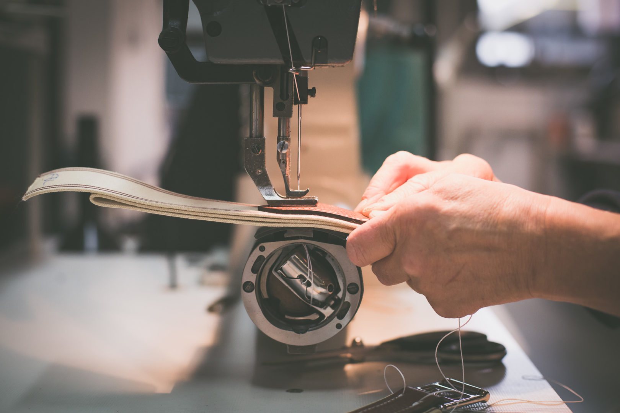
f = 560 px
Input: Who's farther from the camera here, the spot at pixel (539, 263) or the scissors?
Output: scissors
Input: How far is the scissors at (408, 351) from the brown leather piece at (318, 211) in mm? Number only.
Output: 123
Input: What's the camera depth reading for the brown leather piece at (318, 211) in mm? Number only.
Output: 351
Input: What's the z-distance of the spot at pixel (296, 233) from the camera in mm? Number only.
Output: 351
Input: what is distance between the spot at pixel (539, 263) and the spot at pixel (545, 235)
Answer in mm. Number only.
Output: 17
